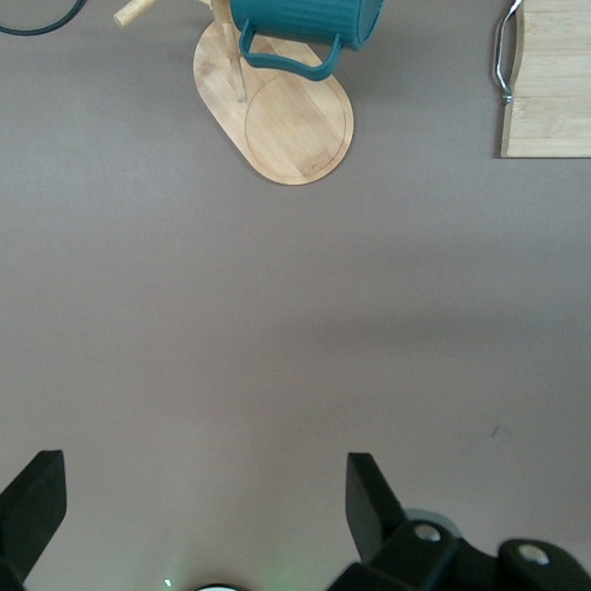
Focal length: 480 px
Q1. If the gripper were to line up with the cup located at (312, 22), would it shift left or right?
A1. right

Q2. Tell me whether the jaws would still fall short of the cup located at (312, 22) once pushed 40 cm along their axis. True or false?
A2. false

